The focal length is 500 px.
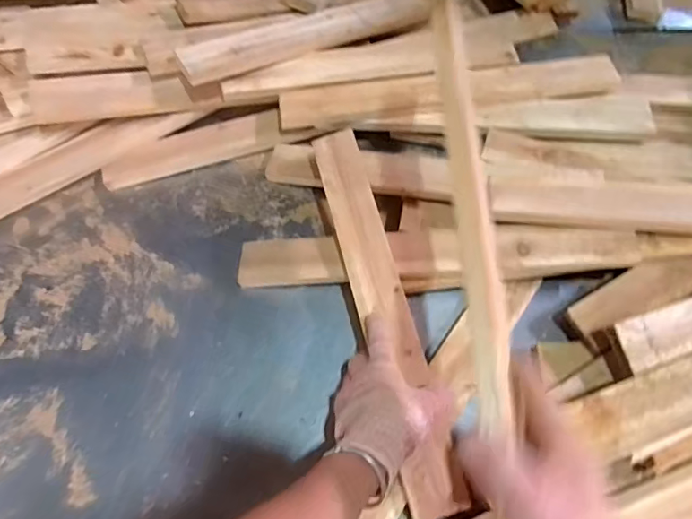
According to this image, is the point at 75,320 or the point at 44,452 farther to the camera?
the point at 75,320

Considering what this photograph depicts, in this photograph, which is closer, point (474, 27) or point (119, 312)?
point (119, 312)

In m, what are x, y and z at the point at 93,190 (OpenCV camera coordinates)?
(-0.377, -0.104, 0.746)

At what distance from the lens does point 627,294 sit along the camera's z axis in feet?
2.058

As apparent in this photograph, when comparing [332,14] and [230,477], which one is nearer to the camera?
[230,477]

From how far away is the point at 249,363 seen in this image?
0.629 metres

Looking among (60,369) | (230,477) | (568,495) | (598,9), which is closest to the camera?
(568,495)

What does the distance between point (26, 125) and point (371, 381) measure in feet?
2.084

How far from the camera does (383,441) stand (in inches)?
17.99

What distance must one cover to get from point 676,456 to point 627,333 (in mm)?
129

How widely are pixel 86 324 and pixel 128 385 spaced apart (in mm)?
106

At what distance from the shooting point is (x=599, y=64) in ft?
2.457

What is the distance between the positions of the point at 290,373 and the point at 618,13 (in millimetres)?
935

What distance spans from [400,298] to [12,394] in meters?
0.479

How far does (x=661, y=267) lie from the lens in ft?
2.097

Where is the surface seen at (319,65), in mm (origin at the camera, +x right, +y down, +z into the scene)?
(-41, -301, 764)

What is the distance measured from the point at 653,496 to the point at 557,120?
49.7 centimetres

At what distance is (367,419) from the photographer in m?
0.479

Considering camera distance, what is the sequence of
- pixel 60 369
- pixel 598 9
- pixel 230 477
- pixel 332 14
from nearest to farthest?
pixel 230 477, pixel 60 369, pixel 332 14, pixel 598 9

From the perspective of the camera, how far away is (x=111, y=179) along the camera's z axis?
74.7 cm

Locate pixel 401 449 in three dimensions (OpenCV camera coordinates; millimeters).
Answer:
(50, 171, 462)

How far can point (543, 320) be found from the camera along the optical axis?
2.154 ft

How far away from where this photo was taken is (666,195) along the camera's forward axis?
0.629 meters
